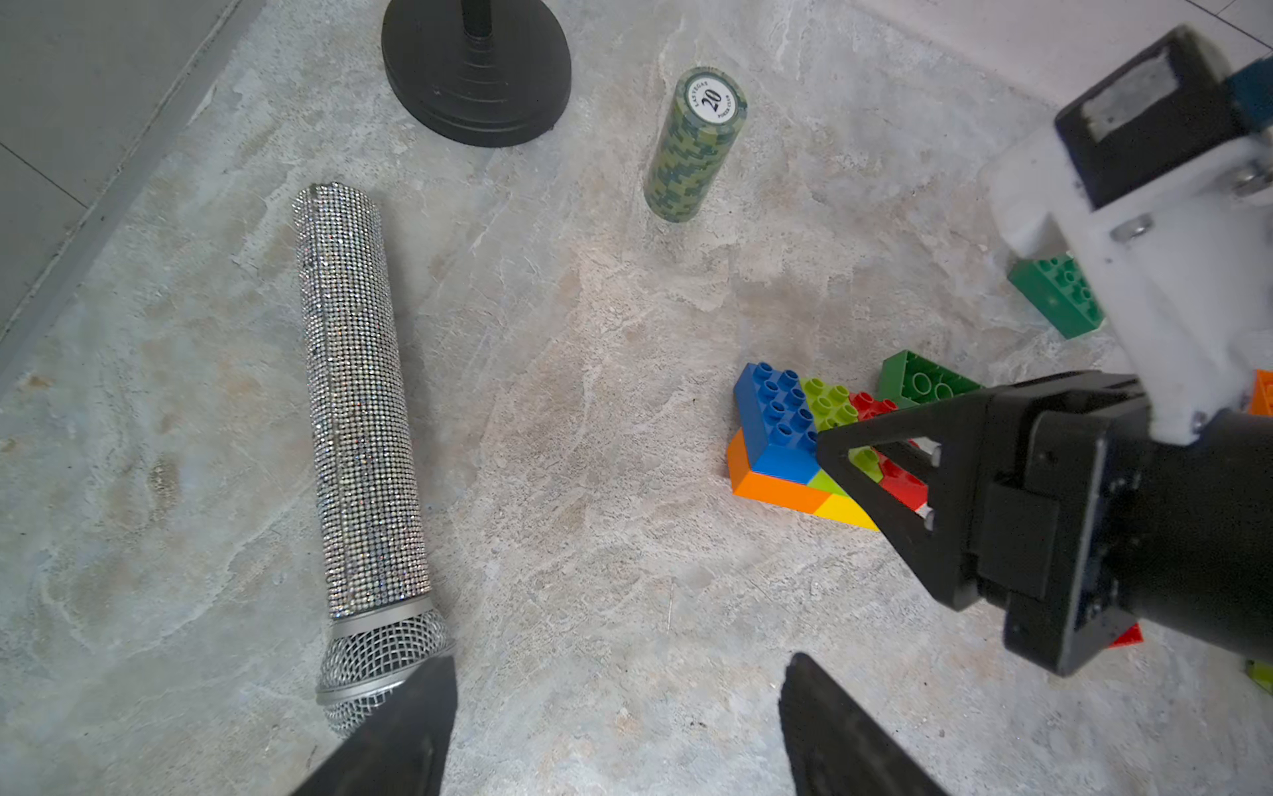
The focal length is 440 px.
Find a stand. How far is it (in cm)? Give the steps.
Position in the image: (475, 74)
Edge pixels: (386, 73), (571, 73)
Span in the image = 571 - 386 = 185 px
Physical span ~ 10.9 cm
Depth = focal length * physical span / span in the image = 440 * 10.9 / 185 = 25.9 cm
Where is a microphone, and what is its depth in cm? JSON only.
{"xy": [358, 414], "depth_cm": 18.8}
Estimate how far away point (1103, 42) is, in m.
0.37
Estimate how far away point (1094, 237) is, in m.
0.12
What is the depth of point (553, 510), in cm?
23.0
